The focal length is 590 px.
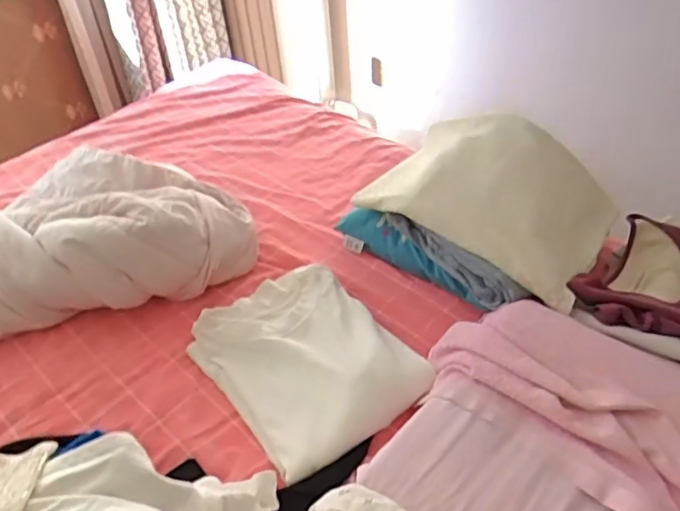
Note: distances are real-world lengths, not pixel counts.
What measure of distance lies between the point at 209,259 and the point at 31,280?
0.286 meters

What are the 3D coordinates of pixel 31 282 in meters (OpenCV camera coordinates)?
(-0.507, 0.044, 0.974)

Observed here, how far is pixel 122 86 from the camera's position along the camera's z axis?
243.7 centimetres

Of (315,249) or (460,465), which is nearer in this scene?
(460,465)

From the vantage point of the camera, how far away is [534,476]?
0.640m

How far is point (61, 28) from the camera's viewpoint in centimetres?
234.3

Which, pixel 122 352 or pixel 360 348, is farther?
pixel 122 352

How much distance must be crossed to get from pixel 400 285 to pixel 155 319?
0.430 metres

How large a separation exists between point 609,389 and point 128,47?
7.127ft

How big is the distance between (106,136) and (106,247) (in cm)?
76.2

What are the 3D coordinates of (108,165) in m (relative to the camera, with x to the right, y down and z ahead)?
(-0.464, -0.179, 1.187)

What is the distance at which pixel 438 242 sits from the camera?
3.040ft

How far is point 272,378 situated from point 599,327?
463mm

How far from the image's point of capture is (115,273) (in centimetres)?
94.8

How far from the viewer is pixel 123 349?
3.199 feet

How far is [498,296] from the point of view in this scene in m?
0.865

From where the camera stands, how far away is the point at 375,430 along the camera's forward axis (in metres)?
0.791

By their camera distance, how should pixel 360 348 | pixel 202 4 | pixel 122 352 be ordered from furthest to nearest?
1. pixel 202 4
2. pixel 122 352
3. pixel 360 348

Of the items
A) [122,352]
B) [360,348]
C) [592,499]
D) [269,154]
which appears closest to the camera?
[592,499]

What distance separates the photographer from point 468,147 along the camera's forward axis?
1.003m

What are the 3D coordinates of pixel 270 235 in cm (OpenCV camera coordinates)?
(-13.8, -4.0, 117.4)

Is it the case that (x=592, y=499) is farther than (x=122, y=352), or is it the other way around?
(x=122, y=352)

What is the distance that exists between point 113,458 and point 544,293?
23.51 inches
